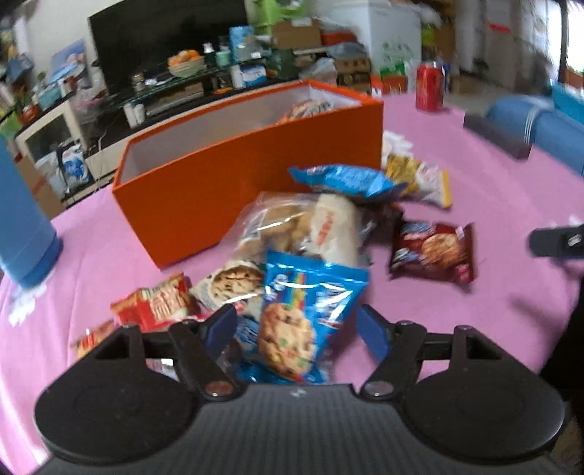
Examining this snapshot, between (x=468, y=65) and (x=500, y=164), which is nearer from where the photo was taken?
(x=500, y=164)

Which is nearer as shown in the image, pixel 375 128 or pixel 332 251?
pixel 332 251

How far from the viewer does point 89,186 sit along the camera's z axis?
1255 mm

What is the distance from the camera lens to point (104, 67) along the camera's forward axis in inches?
43.55

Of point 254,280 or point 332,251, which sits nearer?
point 332,251

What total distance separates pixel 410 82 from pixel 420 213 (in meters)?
1.948

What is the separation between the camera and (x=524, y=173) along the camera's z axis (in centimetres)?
31.8

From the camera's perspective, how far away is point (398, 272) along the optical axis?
0.738 feet

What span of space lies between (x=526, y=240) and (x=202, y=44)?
1873 millimetres

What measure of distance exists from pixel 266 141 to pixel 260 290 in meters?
0.130

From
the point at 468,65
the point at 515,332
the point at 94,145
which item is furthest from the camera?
the point at 468,65

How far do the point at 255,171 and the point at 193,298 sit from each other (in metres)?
0.127

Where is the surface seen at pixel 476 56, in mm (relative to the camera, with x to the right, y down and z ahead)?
(2483, -2619, 2552)

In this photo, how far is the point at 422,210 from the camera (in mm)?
279

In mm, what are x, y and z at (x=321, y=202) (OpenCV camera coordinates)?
(15, -30, 201)

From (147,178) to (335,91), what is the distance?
0.862 feet

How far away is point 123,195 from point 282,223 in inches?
5.67

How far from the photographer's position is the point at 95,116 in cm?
115.7

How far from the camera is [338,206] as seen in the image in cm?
20.1

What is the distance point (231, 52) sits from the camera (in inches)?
51.52

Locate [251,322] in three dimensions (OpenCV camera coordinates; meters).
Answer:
(-0.036, 0.060, 0.194)

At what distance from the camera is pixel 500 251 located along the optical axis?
22.2cm

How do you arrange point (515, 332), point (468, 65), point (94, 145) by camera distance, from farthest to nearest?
point (468, 65) → point (94, 145) → point (515, 332)
